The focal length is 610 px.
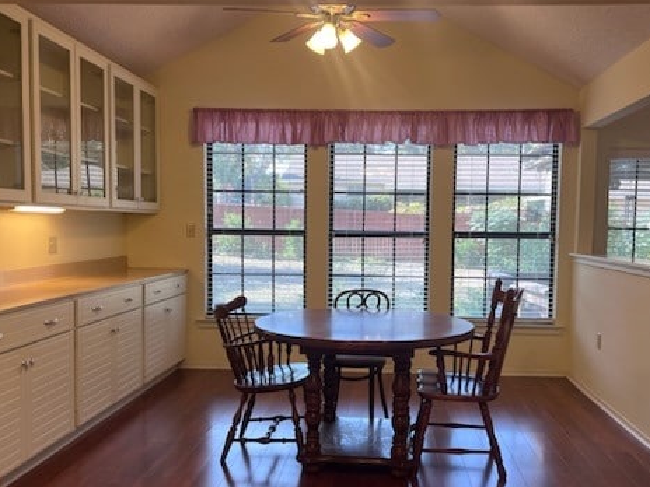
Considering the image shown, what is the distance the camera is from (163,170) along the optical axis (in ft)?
16.7

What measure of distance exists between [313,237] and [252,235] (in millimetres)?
511

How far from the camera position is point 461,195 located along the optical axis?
16.4ft

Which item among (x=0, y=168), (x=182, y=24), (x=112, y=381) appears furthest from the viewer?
(x=182, y=24)

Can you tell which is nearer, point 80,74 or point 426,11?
point 426,11

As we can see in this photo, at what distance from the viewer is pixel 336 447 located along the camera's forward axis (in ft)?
10.0

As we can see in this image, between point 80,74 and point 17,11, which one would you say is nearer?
point 17,11

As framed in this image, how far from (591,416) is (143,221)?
368 cm

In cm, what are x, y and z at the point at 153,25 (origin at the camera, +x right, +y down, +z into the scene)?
(-117, -149, 433)

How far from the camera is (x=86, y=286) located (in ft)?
12.1

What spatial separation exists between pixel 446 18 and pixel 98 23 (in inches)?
99.4

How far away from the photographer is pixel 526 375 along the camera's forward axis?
16.0ft

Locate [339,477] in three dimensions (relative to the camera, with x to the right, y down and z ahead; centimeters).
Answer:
(7, 112, 290)

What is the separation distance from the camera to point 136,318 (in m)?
4.12

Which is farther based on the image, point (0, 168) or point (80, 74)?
point (80, 74)

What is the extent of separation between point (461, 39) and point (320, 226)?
1.85 m

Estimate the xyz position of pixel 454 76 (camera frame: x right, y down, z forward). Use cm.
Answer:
(103, -132, 486)

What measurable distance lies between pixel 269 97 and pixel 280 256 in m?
1.29

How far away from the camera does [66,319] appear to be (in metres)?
3.24

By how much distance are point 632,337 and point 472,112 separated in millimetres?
2127

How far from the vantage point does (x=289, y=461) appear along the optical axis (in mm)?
3112

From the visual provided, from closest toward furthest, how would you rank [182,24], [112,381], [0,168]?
[0,168] → [112,381] → [182,24]

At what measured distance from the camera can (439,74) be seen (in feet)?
16.0
